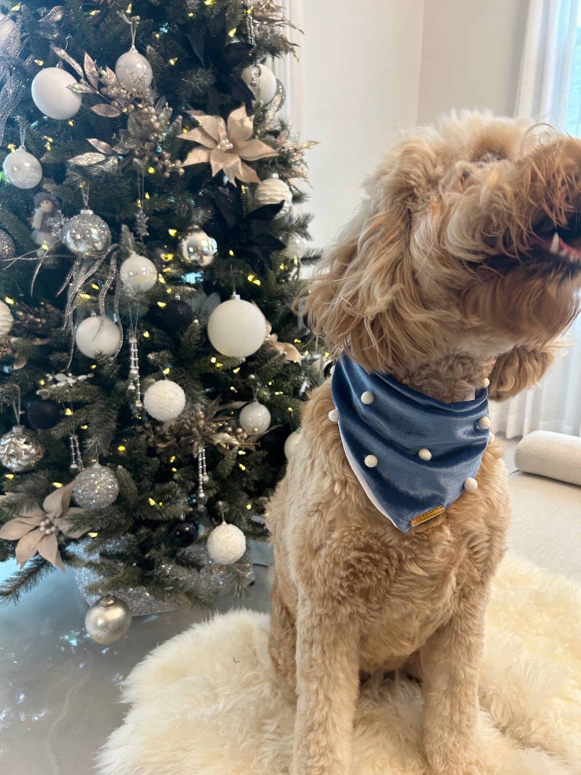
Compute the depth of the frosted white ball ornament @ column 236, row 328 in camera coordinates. about 104.0 centimetres
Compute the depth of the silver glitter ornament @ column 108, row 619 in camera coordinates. about 106.7 centimetres
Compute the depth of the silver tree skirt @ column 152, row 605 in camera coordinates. about 123.4 centimetres
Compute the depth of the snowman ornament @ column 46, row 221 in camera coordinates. about 105.3 centimetres
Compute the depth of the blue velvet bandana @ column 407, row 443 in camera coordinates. about 72.5 centimetres
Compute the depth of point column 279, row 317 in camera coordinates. about 128.1 centimetres
